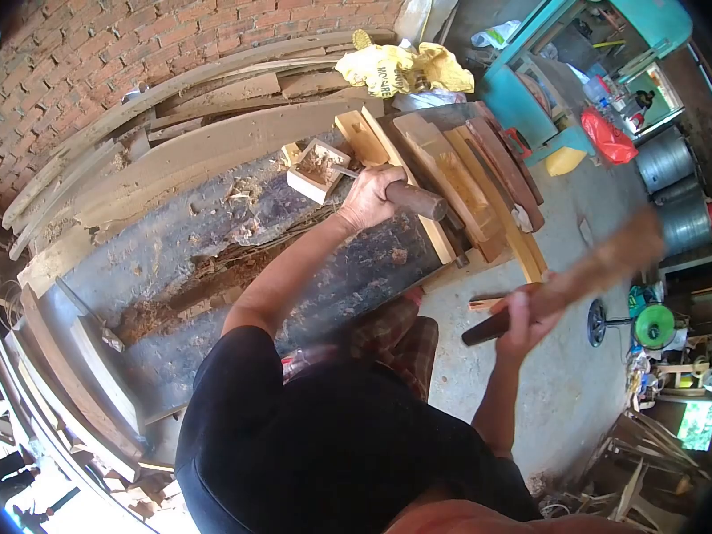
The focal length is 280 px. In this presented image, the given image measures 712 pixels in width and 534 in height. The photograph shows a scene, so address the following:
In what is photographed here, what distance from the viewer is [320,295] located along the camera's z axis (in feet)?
1.68

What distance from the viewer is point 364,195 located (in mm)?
388

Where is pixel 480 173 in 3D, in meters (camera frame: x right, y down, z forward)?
(0.322, -0.243, 0.629)

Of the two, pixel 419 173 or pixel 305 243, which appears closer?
pixel 305 243

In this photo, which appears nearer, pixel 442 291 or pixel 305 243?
pixel 305 243

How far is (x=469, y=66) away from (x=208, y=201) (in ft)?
6.93

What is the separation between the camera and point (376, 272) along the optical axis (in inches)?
21.34

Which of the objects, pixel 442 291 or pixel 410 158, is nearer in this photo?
pixel 410 158

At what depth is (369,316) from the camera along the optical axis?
2.078 feet

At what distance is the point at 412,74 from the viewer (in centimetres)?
103.8

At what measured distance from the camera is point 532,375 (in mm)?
1368

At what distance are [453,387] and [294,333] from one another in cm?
108.9

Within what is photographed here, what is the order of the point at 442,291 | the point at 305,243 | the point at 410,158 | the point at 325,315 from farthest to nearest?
the point at 442,291
the point at 410,158
the point at 325,315
the point at 305,243

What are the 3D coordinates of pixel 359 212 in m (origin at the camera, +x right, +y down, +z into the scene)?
(0.005, -0.080, 0.397)

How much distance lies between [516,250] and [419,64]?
0.99 meters

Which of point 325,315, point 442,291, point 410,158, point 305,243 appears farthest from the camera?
point 442,291

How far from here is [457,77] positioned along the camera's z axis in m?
1.14

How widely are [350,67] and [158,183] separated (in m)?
0.98

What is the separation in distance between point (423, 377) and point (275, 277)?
457 millimetres

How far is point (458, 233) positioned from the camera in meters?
0.58

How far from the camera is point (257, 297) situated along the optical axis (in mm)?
337

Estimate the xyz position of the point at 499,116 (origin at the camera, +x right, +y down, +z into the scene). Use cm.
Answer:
(83.7, -87.6, 125.7)

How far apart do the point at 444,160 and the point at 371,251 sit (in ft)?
0.94
